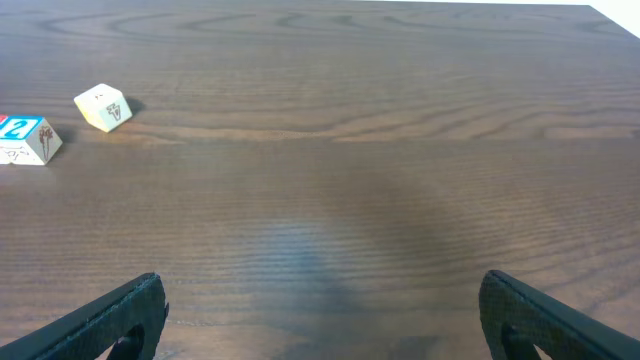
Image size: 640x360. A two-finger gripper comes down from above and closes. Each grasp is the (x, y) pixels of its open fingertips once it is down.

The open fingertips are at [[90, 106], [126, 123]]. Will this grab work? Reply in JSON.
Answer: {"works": true}

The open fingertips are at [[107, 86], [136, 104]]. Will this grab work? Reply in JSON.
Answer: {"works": false, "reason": "slips"}

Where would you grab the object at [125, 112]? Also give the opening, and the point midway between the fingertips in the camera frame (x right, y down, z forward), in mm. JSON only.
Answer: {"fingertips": [[93, 140], [125, 93]], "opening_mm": 71, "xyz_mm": [-203, -62, 317]}

